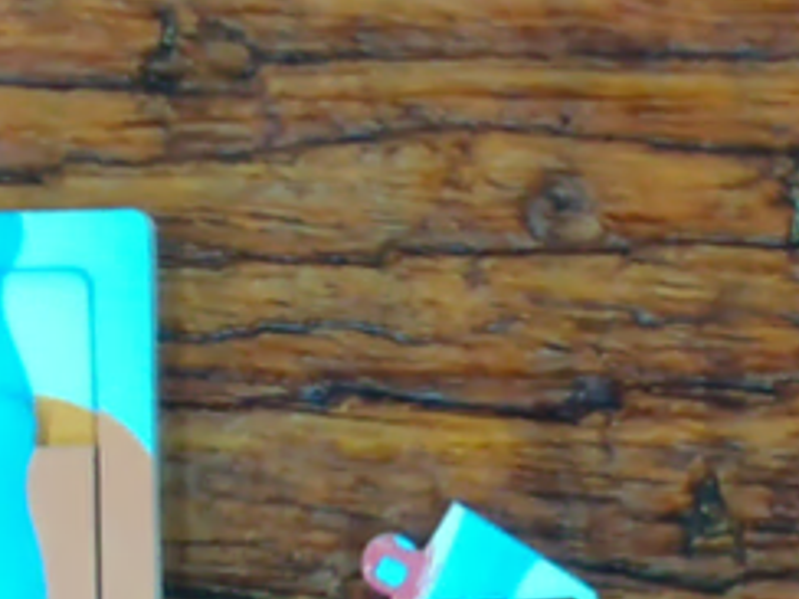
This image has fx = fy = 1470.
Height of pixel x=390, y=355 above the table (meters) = 0.00
